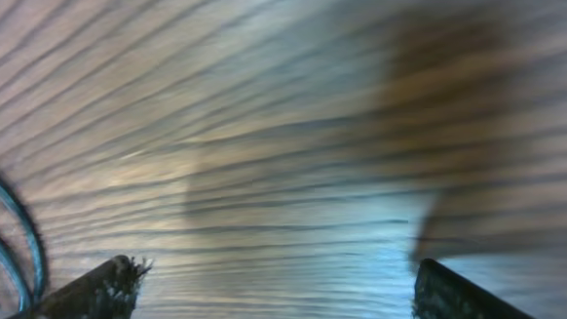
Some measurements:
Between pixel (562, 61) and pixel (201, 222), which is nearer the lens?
Pixel (562, 61)
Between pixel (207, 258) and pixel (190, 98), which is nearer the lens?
Pixel (190, 98)
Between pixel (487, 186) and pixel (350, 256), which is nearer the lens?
Pixel (487, 186)
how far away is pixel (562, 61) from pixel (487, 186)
34 mm
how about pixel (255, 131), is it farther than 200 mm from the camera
Nope
